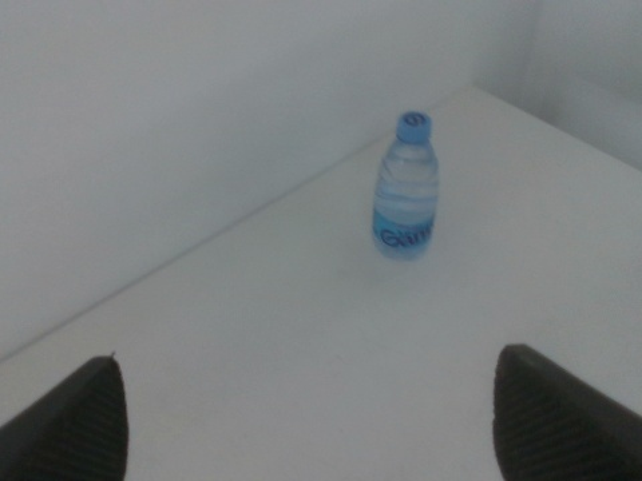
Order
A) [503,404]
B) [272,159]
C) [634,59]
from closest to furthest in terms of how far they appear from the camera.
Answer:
[503,404]
[272,159]
[634,59]

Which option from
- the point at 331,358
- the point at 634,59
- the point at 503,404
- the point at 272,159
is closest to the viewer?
the point at 503,404

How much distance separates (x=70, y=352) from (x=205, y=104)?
0.959ft

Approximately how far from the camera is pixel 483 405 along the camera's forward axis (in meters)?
0.554

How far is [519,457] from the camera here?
110 millimetres

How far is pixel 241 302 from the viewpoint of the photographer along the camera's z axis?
66.6 centimetres

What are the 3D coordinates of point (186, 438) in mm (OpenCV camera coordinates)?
(-124, 183, 555)

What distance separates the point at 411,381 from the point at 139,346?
0.921 ft

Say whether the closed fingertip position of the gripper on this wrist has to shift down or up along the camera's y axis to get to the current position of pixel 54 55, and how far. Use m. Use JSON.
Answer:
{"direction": "up", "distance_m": 0.177}

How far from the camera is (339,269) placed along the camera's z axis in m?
0.687

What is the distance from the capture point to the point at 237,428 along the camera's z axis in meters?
0.564

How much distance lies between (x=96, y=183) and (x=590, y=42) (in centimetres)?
70.7

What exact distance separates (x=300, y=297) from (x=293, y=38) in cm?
27.6

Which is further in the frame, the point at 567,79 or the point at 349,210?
the point at 567,79

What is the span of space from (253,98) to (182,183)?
119mm

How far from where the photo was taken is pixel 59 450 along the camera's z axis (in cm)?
8.7

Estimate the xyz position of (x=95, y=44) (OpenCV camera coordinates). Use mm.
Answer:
(-183, -160, 487)

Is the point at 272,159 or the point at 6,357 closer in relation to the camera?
the point at 6,357

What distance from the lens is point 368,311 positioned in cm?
64.2

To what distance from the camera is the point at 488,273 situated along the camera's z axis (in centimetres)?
66.1

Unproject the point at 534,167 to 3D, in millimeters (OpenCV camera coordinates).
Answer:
(267, -92, 779)

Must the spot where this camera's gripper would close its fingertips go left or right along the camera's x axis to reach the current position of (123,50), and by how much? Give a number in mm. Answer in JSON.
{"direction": "left", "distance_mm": 165}

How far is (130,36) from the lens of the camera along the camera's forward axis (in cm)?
50.5

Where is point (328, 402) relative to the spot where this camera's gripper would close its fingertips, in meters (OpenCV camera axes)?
(0.009, 0.122, 0.454)

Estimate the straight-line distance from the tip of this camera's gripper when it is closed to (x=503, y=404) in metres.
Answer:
0.037

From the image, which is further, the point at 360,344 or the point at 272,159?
the point at 272,159
